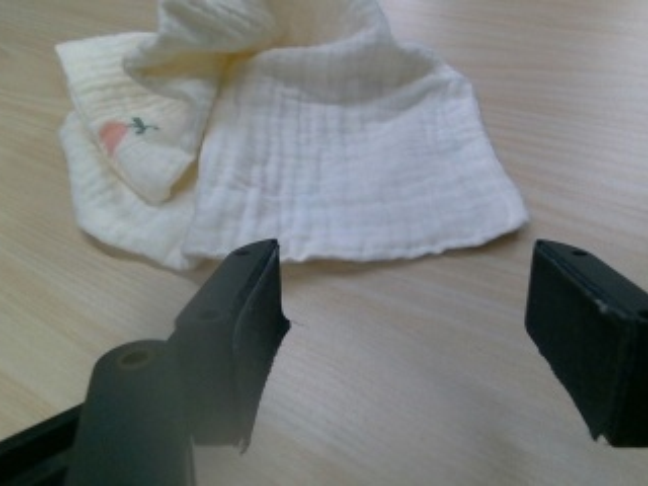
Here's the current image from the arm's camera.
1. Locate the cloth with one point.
<343, 152>
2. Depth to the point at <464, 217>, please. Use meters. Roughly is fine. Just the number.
0.17
